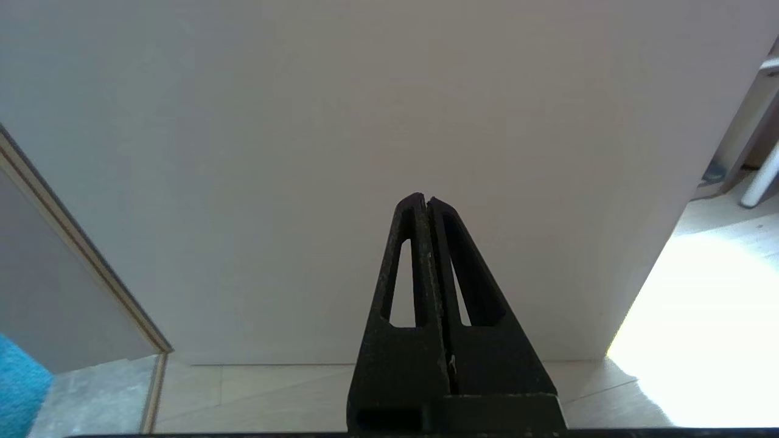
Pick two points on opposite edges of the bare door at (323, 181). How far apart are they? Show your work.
Real size ≈ 91.1 cm
Endpoints: (48, 181), (697, 181)
Apparent size = 697 - 48 = 649 px
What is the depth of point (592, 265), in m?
0.647
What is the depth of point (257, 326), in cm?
77.4
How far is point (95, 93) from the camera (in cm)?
46.5
